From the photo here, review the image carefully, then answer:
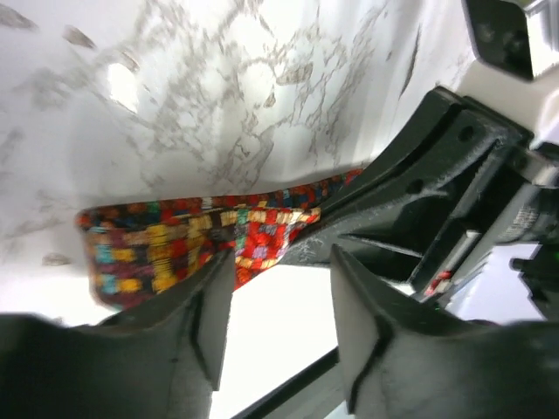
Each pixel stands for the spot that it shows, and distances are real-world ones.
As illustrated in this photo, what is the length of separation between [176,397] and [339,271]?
0.07 metres

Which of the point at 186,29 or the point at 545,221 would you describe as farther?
the point at 545,221

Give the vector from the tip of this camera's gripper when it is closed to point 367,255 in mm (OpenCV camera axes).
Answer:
(50, 7, 50)

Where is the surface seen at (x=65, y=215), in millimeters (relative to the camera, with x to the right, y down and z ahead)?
(-91, 2, 141)

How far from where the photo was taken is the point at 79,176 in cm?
13.8

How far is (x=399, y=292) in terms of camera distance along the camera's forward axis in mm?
93

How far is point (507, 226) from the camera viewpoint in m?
0.17

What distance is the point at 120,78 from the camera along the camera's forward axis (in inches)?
5.21

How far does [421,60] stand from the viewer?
0.863ft

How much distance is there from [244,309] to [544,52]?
0.23 metres

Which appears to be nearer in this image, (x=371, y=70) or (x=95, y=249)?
(x=95, y=249)

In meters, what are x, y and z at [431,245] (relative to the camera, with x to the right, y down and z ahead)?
(0.080, 0.019, 0.186)

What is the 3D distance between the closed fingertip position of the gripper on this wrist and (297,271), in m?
0.13

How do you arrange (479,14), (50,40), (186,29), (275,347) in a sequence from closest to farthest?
(50,40), (186,29), (479,14), (275,347)

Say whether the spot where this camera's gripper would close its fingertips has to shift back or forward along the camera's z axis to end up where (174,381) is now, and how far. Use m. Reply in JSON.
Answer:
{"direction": "back", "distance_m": 0.081}

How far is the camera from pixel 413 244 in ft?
0.64

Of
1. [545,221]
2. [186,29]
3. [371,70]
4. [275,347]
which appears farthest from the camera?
[275,347]

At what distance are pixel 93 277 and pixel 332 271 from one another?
9.5 cm

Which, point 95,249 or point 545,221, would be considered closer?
point 95,249

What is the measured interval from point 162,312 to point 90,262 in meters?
0.07

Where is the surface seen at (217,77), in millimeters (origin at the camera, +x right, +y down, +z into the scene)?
(-31, -62, 159)

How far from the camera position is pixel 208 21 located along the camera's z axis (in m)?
0.14

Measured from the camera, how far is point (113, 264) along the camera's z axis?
4.97 inches

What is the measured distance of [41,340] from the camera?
0.04 metres

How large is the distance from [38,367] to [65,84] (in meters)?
0.12

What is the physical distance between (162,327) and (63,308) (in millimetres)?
124

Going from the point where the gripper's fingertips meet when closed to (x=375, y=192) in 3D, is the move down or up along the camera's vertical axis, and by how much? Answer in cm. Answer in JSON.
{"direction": "up", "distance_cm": 2.8}
